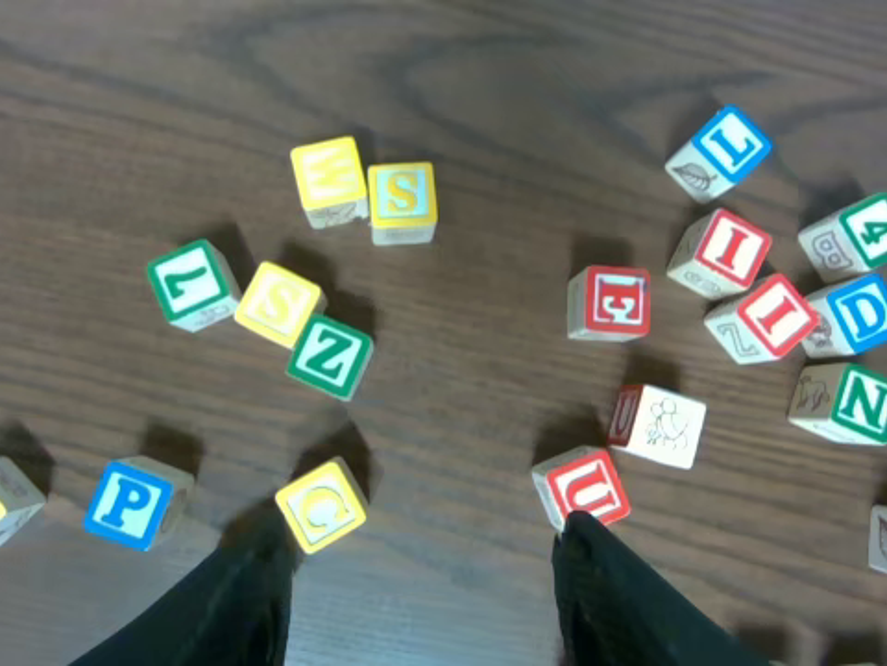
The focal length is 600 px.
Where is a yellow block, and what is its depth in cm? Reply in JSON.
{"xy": [322, 500], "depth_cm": 25.6}
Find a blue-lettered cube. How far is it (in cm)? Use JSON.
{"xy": [863, 322], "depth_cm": 27.6}
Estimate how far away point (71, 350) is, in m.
0.288
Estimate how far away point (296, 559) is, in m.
0.281
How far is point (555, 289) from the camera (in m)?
0.303
